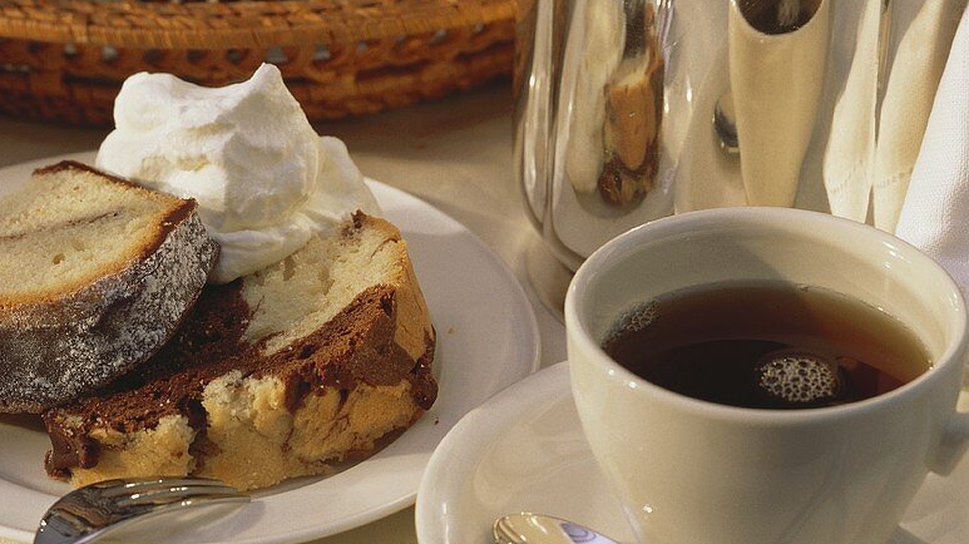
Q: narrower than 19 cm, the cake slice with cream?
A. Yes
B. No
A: A. Yes
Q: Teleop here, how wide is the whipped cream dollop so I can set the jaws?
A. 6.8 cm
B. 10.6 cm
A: A. 6.8 cm
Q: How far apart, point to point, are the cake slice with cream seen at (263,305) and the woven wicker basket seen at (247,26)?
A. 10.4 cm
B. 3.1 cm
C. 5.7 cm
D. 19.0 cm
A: A. 10.4 cm
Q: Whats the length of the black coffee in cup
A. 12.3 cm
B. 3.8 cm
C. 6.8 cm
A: C. 6.8 cm
